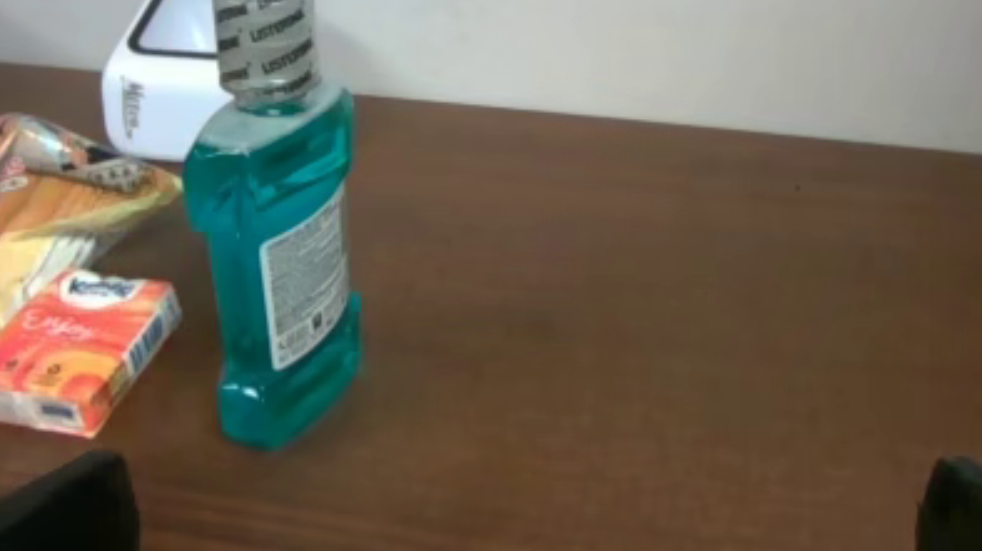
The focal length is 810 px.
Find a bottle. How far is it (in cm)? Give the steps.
Position in the image: (272, 148)
Edges: (188, 214), (343, 209)
Size in pixels = √((343 - 188)² + (214 - 209)²) = 155 px
True size ≈ 5.4 cm
Depth = focal length · true size / size in pixels = 810 · 5.4 / 155 = 28.2 cm
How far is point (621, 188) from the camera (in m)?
0.530
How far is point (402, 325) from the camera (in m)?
0.392
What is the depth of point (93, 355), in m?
0.320
